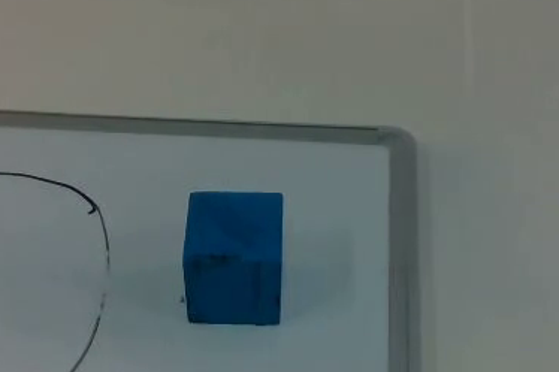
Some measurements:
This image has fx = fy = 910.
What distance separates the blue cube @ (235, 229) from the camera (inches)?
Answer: 17.7 in.
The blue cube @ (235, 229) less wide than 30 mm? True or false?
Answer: false
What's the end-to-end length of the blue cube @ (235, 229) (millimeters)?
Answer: It measures roughly 67 mm.
